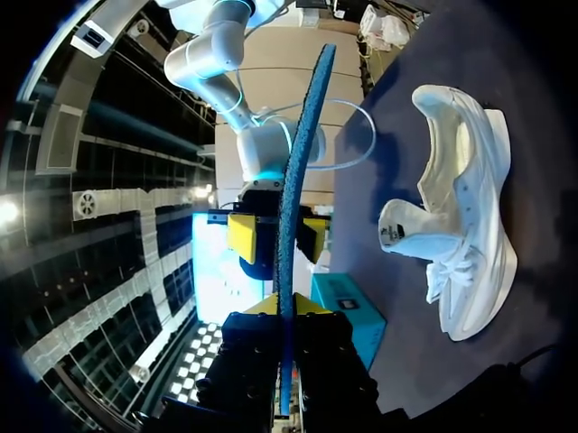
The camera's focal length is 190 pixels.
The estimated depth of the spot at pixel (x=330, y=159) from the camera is 214 centimetres.
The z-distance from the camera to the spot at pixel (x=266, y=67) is 182 centimetres.
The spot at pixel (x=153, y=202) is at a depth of 410 centimetres.
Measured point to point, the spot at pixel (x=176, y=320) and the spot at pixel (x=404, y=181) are 650 centimetres apart.
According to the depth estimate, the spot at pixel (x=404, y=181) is 35 centimetres from the camera.
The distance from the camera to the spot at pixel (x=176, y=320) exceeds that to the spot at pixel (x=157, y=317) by 80 centimetres.
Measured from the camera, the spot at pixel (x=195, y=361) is 426 centimetres away.
